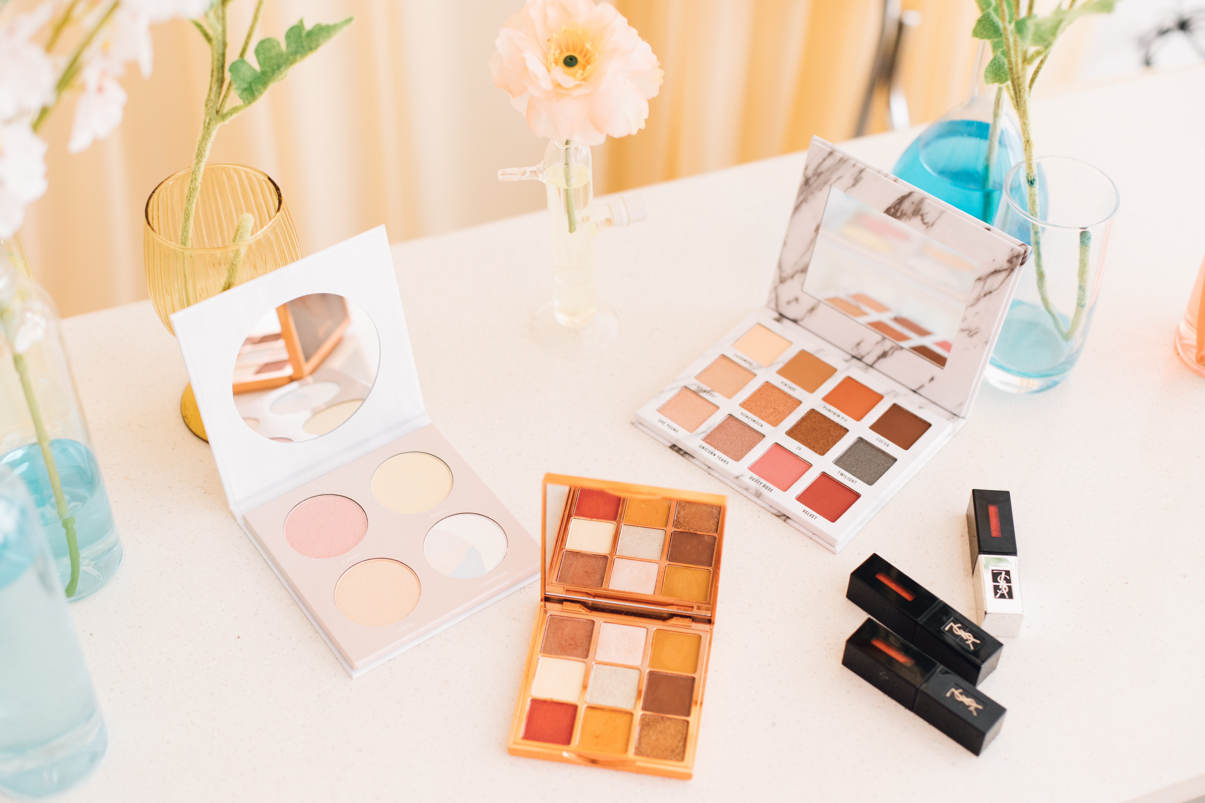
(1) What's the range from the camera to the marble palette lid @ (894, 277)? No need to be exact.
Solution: ~42 inches
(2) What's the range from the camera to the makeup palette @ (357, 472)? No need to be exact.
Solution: ~39 inches
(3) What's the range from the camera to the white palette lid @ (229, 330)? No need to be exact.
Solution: ~37 inches
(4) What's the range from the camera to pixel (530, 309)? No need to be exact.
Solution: ~44 inches
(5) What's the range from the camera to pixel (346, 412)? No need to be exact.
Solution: ~39 inches
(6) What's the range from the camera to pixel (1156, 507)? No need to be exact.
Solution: ~40 inches
